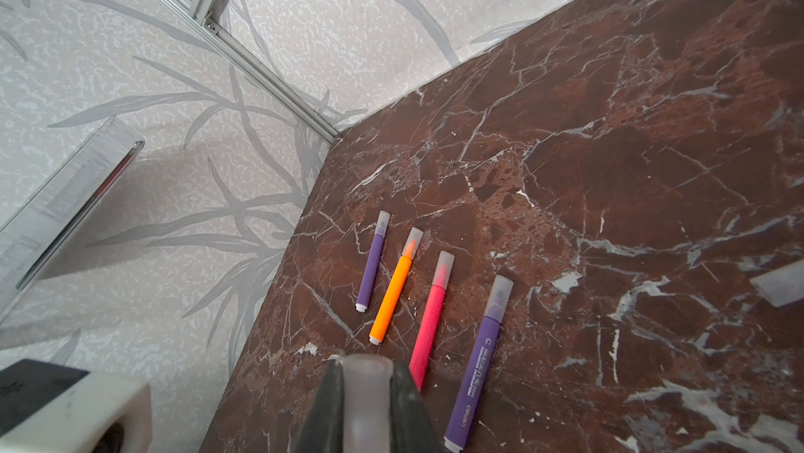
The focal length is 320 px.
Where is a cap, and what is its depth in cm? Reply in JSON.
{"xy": [365, 393], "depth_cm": 7.8}
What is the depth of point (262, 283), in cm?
70.5
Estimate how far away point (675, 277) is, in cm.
20.8
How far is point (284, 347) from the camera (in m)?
0.498
